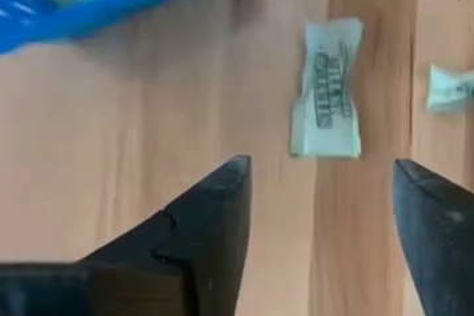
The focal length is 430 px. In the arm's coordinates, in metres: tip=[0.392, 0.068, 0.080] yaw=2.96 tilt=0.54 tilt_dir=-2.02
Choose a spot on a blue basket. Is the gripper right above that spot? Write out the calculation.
Blue basket: at (3, 15)
Where the gripper would land: (284, 181)
Gap right in the image ~ -0.096 m
Gap up in the image ~ 0.051 m
Image right, in the arm's axes = (cos(yaw), sin(yaw)) = (cos(2.96), sin(2.96)) = (-0.984, 0.181)
Image up, in the arm's axes = (-sin(yaw), cos(yaw)) = (-0.181, -0.984)
Move = gap right * image right + gap up * image up = -0.096 * (-0.984, 0.181) + 0.051 * (-0.181, -0.984) = (0.085, -0.068) m
Target = tip + move = (0.392, 0.068) + (0.085, -0.068) = (0.477, 0.000) m
Distance to move = sqrt(0.085**2 + (-0.068)**2) = 0.109 m
Lined up (within 0.02 m)? 0.109 >= 0.02, so no
